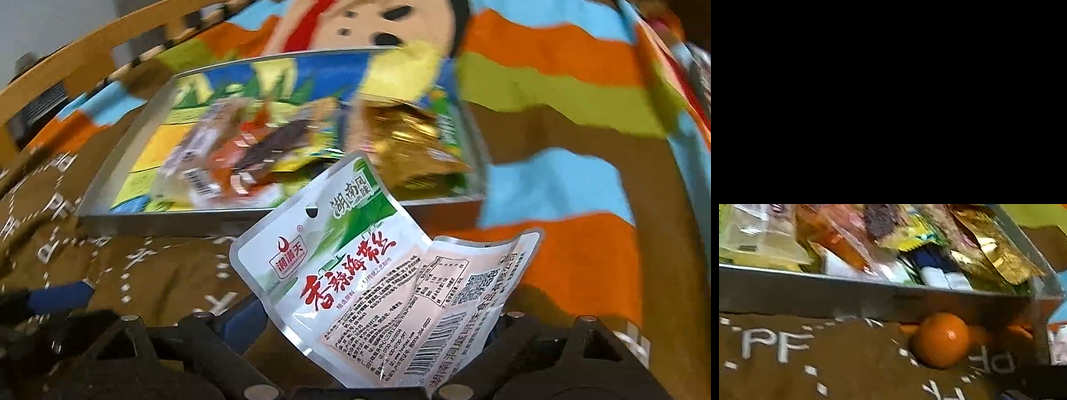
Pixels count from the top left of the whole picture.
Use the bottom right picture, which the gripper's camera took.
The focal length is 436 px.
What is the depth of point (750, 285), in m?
0.20
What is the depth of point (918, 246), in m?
0.33
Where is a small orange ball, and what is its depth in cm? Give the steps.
Pixel: (941, 339)
Opposite edges: (921, 324), (963, 359)
Span in the image = √((963 - 921)² + (359 - 324)²) = 55 px
Physical span ≈ 3.3 cm
Depth = focal length · physical span / span in the image = 436 · 3.3 / 55 = 26.2 cm
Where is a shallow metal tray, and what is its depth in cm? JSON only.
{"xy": [761, 295], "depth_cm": 21.1}
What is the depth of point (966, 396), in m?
0.23
